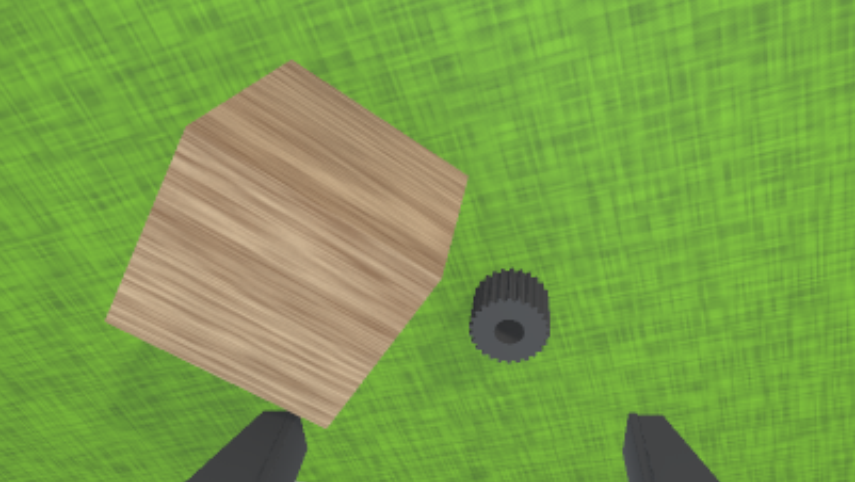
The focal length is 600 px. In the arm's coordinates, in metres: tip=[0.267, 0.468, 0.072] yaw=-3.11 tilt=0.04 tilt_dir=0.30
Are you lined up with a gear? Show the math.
Gear: pixel (510, 303)
Where the gripper would land: (479, 325)
Offset right in the image ≈ 0.010 m
Offset up in the image ≈ 0.019 m
Image right, in the arm's axes = (cos(yaw), sin(yaw)) = (cos(-3.11), sin(-3.11)) = (-1.000, -0.032)
Image up, in the arm's axes = (-sin(yaw), cos(yaw)) = (0.032, -1.000)
Move = offset right × image right + offset up × image up = 0.010 × (-1.000, -0.032) + 0.019 × (0.032, -1.000) = (-0.009, -0.019) m
New position = tip + move = (0.267, 0.468) + (-0.009, -0.019) = (0.258, 0.449) m
Length of the move = √((-0.009)² + (-0.019)²) = 0.021 m
Lined up (within 0.02 m)? 0.021 ≥ 0.02, so no
